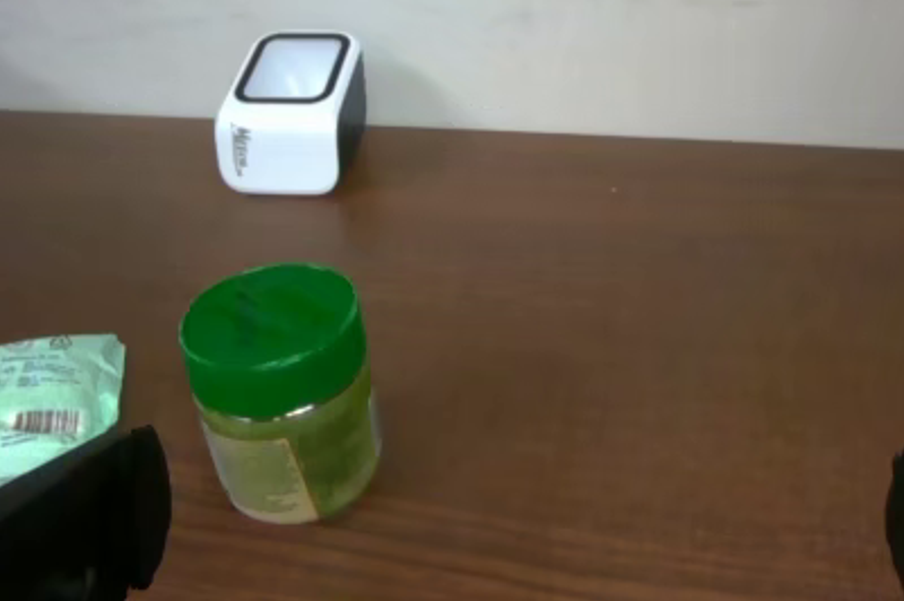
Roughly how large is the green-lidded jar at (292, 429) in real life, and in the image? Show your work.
Actual span ≈ 10.1 cm
Opposite edges: (257, 269), (313, 520)
Span in pixels = √((313 − 257)² + (520 − 269)²) = 257 px
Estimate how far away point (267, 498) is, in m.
0.279
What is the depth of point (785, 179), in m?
0.556
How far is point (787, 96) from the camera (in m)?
0.596
